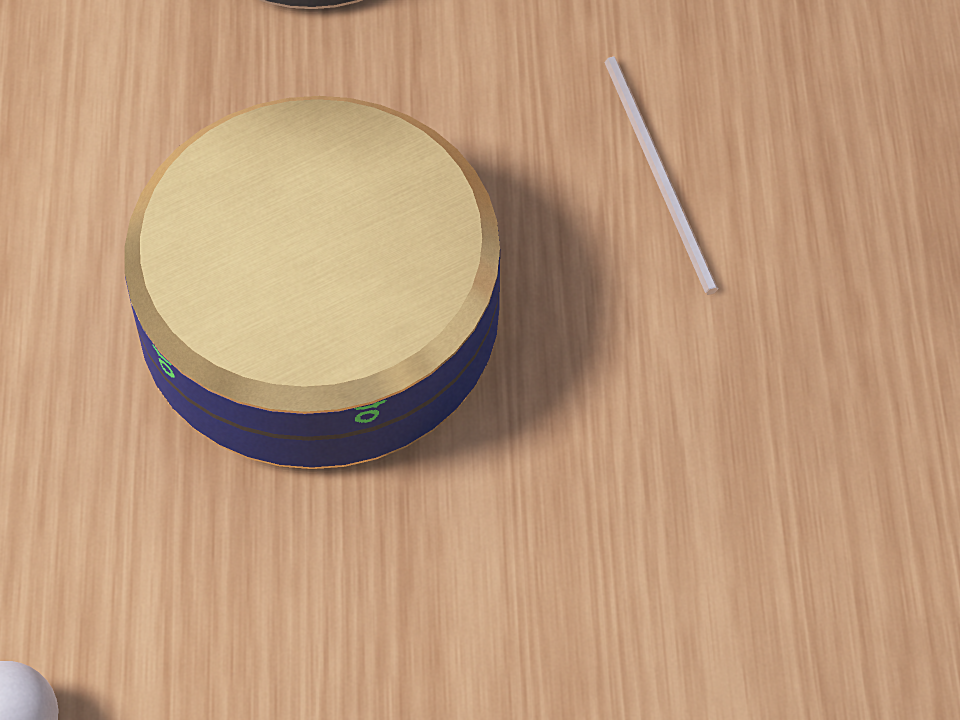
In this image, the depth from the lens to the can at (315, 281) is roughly 51.7 centimeters.
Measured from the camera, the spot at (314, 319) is 51.2 centimeters away.
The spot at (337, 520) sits 52.6 centimeters from the camera.
